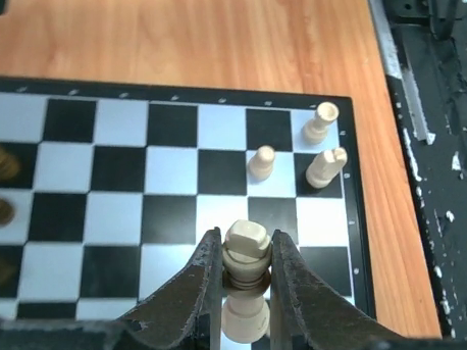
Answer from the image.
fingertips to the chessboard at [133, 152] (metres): 0.153
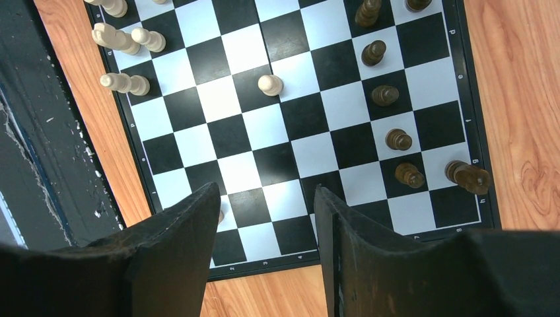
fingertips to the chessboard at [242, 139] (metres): 0.094
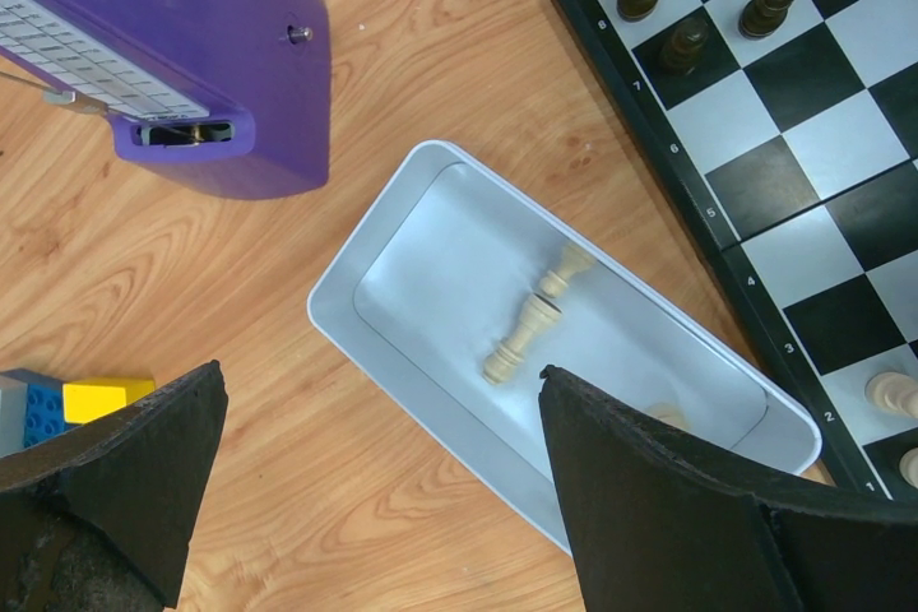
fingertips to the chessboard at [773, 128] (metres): 0.199
